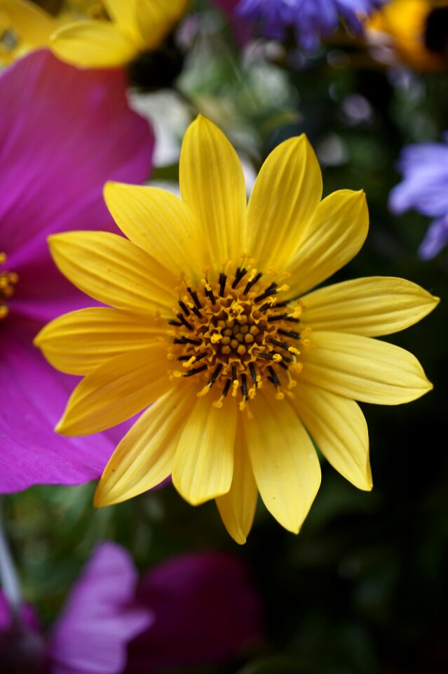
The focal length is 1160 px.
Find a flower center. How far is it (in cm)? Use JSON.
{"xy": [238, 335], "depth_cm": 18.3}
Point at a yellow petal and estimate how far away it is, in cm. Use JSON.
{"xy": [214, 189], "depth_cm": 16.9}
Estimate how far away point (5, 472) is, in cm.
17.3
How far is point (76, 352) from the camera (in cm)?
16.6
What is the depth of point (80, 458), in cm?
17.7
